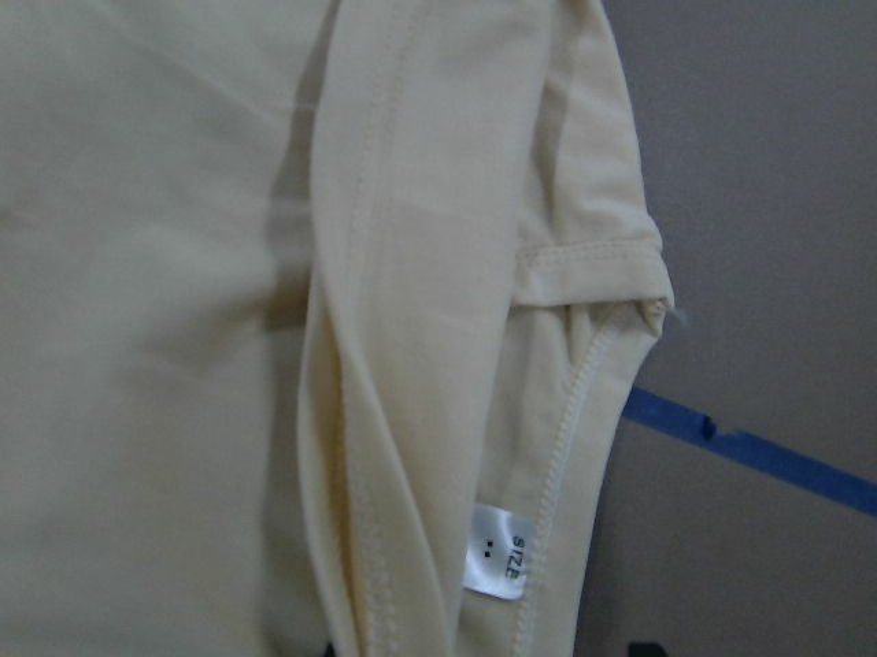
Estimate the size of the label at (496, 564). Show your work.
True size ≈ 2.0 cm
Edge pixels: (490, 595), (507, 511)
Size in the image = √((507 - 490)² + (595 - 511)²) = 86 px
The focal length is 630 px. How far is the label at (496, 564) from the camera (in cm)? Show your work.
Distance from the camera = focal length × true size / size in the image = 630 × 2.0 / 86 = 14.7 cm
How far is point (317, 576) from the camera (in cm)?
14.5
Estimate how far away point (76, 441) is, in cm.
13.9
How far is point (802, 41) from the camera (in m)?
0.246
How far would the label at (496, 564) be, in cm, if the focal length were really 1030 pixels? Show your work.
Distance from the camera = focal length × true size / size in the image = 1030 × 2.0 / 86 = 24.0 cm
